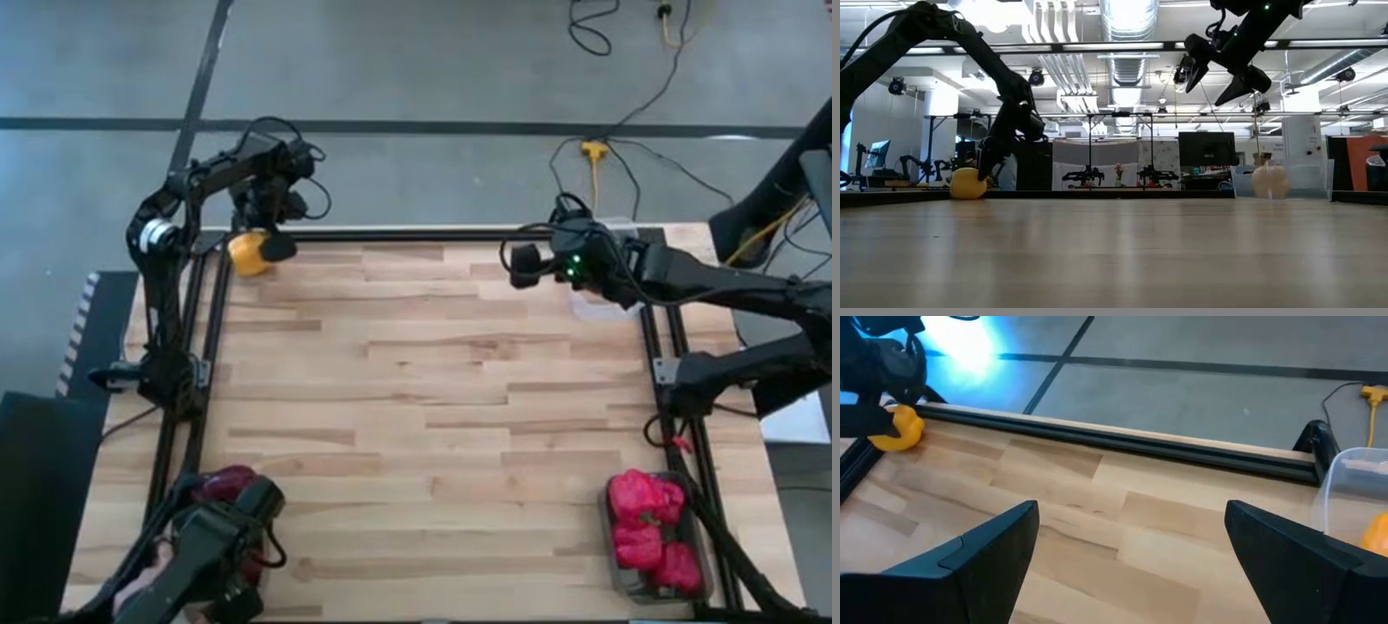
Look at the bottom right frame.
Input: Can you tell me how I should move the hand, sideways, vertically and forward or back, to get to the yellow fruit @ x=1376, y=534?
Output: 8.4 inches right, 3.1 inches down and 4.1 inches forward
